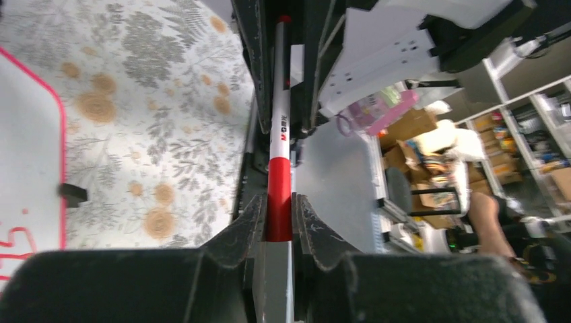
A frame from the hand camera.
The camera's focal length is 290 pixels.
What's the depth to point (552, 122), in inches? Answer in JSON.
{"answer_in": 132.4}

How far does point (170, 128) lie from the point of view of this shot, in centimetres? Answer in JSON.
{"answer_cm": 44.6}

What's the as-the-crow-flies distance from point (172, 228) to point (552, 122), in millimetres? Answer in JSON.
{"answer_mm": 4459}

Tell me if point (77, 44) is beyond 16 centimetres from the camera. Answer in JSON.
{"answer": true}

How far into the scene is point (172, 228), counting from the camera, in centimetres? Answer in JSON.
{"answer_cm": 39.1}

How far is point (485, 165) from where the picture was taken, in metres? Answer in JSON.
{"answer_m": 3.548}

